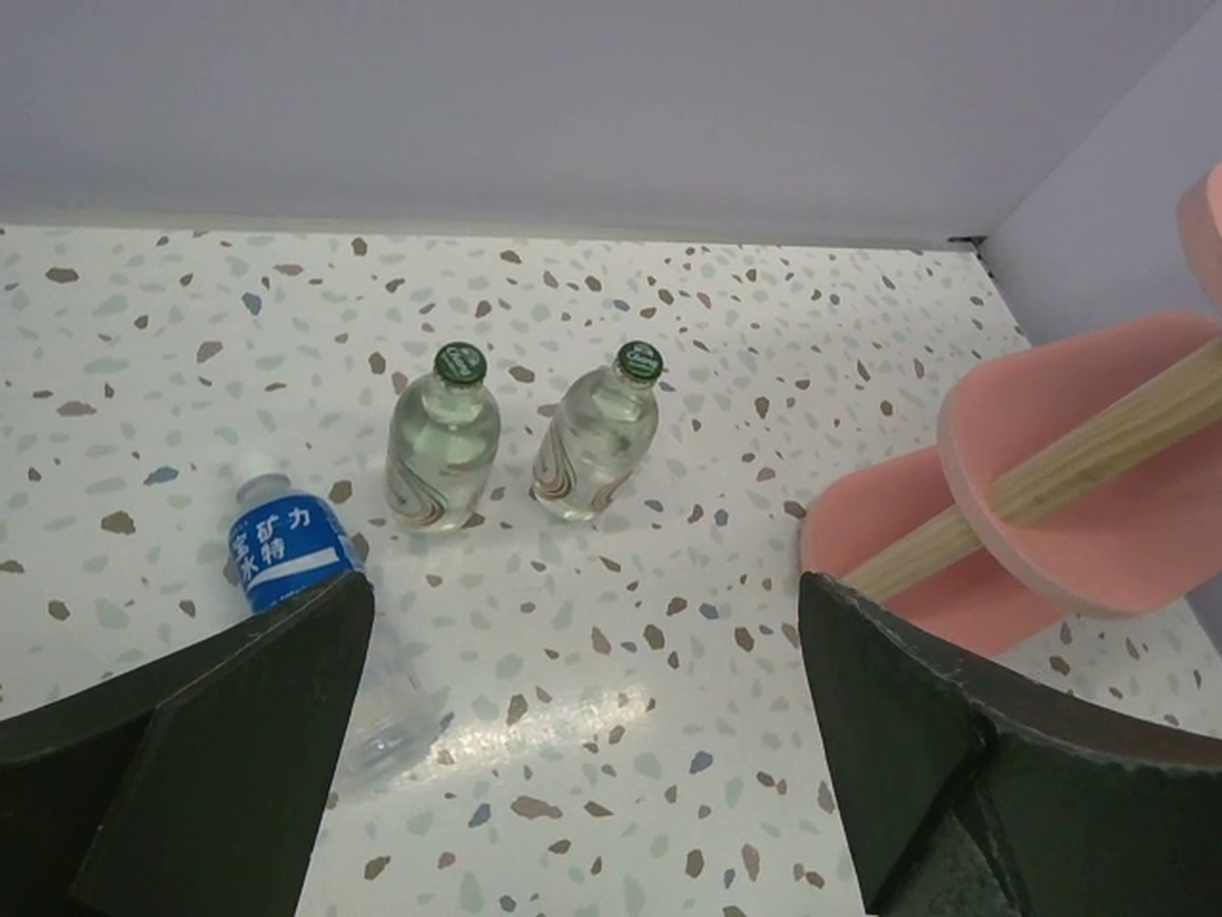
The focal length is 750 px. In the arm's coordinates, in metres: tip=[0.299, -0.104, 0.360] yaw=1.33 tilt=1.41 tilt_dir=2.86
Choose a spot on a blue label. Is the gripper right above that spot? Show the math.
Blue label: at (291, 543)
Where the gripper would land: (426, 811)
Gap right in the picture ≈ -0.099 m
Gap up in the picture ≈ 0.127 m
Picture right, in the arm's axes = (cos(yaw), sin(yaw)) = (cos(1.33), sin(1.33)) = (0.238, 0.971)
Picture up, in the arm's axes = (-sin(yaw), cos(yaw)) = (-0.971, 0.238)
Move = gap right × picture right + gap up × picture up = -0.099 × (0.238, 0.971) + 0.127 × (-0.971, 0.238) = (-0.147, -0.066) m
Target = tip + move = (0.299, -0.104) + (-0.147, -0.066) = (0.152, -0.170) m
Distance to move = √((-0.147)² + (-0.066)²) = 0.161 m
Lined up (within 0.02 m)? 0.161 ≥ 0.02, so no
